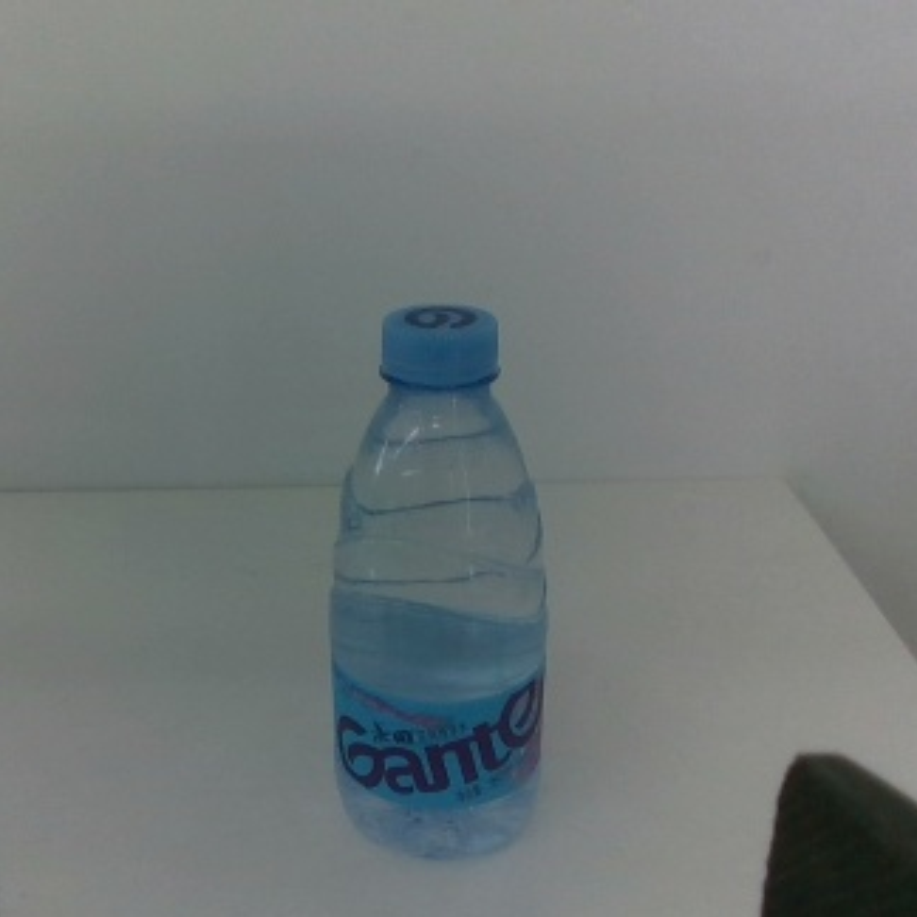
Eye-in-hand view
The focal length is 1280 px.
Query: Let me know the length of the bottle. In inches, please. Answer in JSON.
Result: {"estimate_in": 6.4}
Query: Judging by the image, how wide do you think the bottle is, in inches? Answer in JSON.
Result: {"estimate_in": 2.4}
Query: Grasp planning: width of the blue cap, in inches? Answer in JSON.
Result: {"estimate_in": 1.2}
